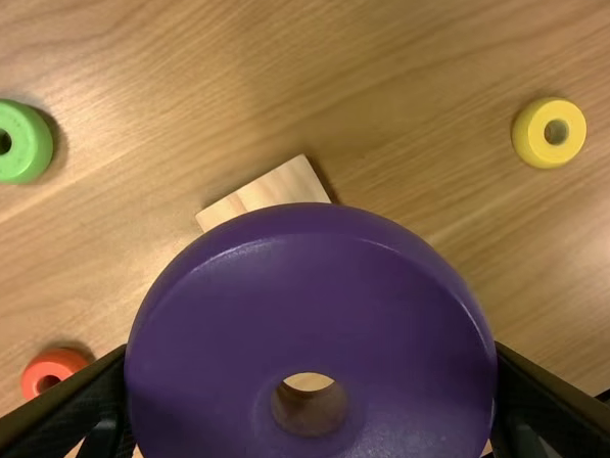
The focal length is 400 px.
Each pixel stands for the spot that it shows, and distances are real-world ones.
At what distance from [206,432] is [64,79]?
0.902 feet

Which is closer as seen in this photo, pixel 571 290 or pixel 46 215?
pixel 46 215

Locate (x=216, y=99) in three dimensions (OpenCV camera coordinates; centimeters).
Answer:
(-6.1, -8.8, 27.4)

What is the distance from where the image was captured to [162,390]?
0.071m

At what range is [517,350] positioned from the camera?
31.6 cm

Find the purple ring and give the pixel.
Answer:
(303, 255)

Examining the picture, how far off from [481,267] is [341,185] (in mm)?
126

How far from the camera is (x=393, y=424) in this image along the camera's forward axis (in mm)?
71

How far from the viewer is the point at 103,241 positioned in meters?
0.281

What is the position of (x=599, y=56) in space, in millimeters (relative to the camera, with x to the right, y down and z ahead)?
(216, -127, 290)

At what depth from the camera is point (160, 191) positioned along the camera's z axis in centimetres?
27.9

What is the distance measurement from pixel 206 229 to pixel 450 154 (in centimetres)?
18.1

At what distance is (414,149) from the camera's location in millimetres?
289

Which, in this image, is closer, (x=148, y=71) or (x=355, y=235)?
(x=355, y=235)

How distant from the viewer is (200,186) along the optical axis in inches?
11.05

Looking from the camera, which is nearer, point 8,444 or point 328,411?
point 8,444

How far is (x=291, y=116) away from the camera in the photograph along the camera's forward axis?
27.9cm

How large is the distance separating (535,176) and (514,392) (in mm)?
272
